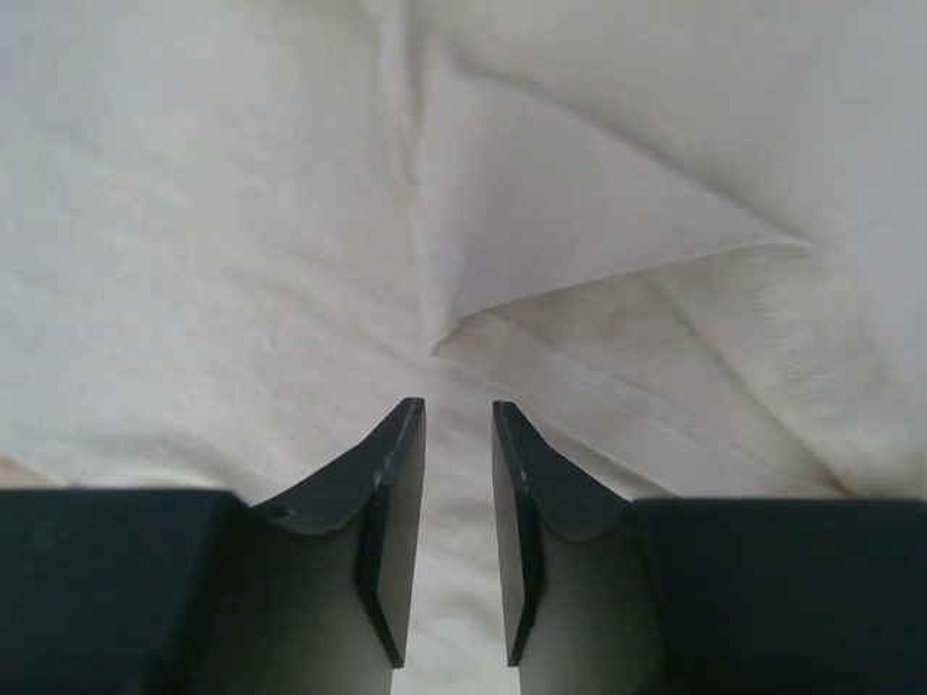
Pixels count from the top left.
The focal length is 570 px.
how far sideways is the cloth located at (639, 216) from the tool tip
right: 5.3 centimeters
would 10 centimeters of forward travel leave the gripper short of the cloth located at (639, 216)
no
